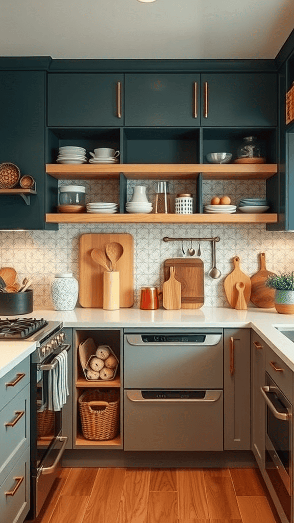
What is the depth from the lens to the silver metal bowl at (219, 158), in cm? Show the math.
Opposite edges: (206, 158), (231, 158)
Physical size across the line of sight ≈ 17.1 cm
Size in pixels = 231 - 206 = 25 px
Focal length ≈ 500 px
Depth = focal length · physical size / size in pixels = 500 · 17.1 / 25 = 342.0 cm
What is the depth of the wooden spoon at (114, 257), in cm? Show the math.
Opposite edges: (106, 244), (115, 270)
Physical size across the line of sight ≈ 19.6 cm
Size in pixels = √((115 - 106)² + (270 - 244)²) = 28 px
Depth = focal length · physical size / size in pixels = 500 · 19.6 / 28 = 350.0 cm
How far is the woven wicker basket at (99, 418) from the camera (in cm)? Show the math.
Opposite edges: (97, 389), (97, 440)
Physical size across the line of sight ≈ 30.9 cm
Size in pixels = 440 - 389 = 51 px
Depth = focal length · physical size / size in pixels = 500 · 30.9 / 51 = 302.9 cm
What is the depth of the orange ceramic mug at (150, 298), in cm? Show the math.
Opposite edges: (148, 286), (148, 310)
Physical size across the line of sight ≈ 15.7 cm
Size in pixels = 310 - 286 = 24 px
Depth = focal length · physical size / size in pixels = 500 · 15.7 / 24 = 327.1 cm
